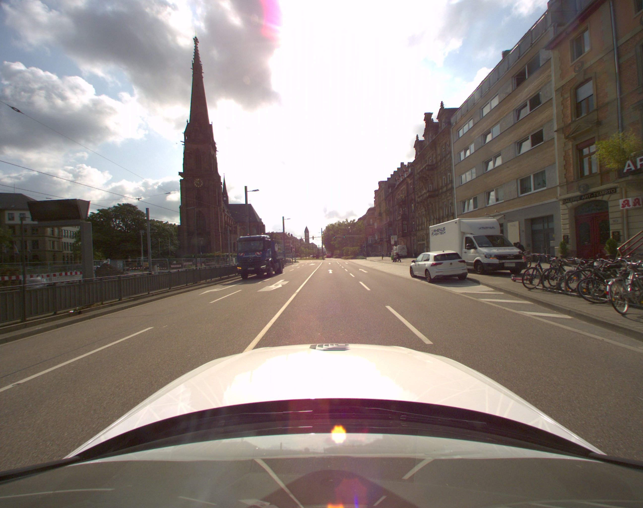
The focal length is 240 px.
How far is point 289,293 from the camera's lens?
383 inches

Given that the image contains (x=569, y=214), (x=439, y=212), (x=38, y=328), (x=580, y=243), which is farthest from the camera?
(x=439, y=212)

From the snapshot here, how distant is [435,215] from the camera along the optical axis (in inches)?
1411

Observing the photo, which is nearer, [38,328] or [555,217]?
[38,328]

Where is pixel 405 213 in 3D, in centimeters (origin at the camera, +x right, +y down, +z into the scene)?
(1618, -782, 4898)

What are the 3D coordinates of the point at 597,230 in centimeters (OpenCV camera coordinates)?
(1630, -129, 1445)

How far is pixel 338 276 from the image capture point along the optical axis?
16.3 m

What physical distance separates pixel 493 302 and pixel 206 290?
1253 centimetres

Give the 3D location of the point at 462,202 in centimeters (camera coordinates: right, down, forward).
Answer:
(1675, -609, 2958)

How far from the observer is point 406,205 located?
158 ft

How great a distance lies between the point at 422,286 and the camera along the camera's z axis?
1051 cm

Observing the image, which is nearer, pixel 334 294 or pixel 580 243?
pixel 334 294

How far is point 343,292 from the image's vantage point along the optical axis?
9.65 m

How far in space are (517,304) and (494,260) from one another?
22.1ft

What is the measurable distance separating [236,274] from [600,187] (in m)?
25.1

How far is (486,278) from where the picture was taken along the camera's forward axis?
10.9 m

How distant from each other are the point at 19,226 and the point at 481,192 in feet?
395

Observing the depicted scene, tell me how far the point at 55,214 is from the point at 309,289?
112962mm

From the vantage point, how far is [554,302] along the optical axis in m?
6.09

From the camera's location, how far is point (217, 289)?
41.6 ft

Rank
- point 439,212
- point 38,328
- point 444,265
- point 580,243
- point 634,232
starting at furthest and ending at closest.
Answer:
1. point 439,212
2. point 580,243
3. point 634,232
4. point 444,265
5. point 38,328

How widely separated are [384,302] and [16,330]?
9.69 m

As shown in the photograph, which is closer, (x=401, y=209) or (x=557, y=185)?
(x=557, y=185)
